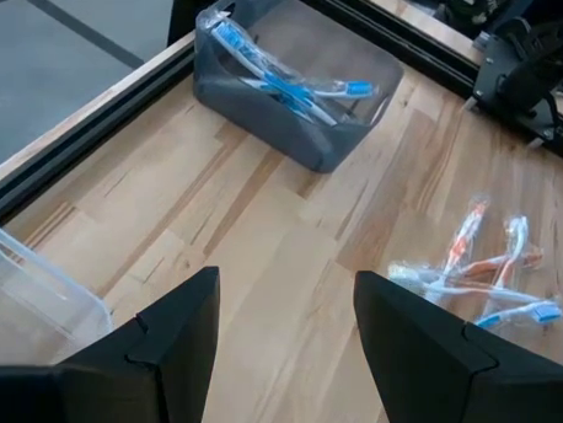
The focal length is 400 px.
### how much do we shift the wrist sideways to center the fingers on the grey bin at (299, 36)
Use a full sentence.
The left/right gap between the gripper fingers and the grey bin at (299, 36) measures 0.042 metres to the right.

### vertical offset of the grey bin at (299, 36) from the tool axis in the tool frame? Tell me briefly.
Move 0.106 metres up.

